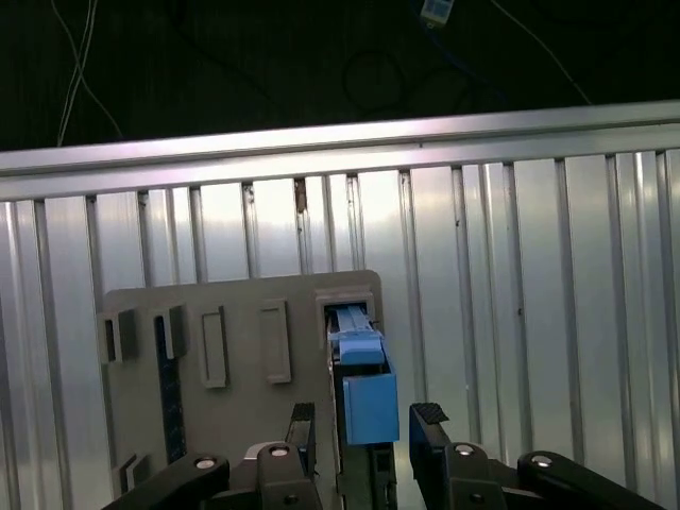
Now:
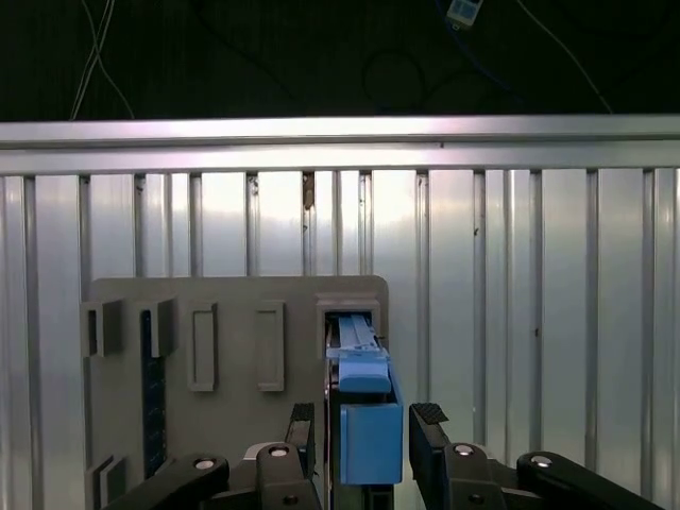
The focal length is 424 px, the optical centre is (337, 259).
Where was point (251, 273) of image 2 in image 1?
[253, 275]
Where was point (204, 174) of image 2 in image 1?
[203, 187]
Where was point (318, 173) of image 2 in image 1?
[308, 179]
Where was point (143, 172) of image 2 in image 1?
[146, 189]
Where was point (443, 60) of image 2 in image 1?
[420, 58]
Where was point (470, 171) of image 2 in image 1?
[448, 168]
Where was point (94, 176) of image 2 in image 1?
[99, 196]
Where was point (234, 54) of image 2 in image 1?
[216, 66]
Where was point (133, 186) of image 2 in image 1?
[137, 202]
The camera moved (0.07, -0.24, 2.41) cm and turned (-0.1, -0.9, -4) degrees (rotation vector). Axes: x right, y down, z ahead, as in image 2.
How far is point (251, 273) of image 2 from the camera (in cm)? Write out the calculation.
In image 1: (253, 275)
Lens distortion: small
With the camera's turn undone = (253, 275) rotated by (0.1, 0.9, 4) degrees = (259, 269)
Parallax in x = 259 − 251 = 8 px, too small to triangulate
Depth by eye ≈ 29.9 cm
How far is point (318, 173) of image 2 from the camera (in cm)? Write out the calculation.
In image 1: (308, 179)
Lens distortion: small
With the camera's turn undone = (308, 179) rotated by (0.1, 0.9, 4) degrees = (320, 177)
Parallax in y = 177 − 173 = 4 px, too small to triangulate
Depth by eye ≈ 29.6 cm
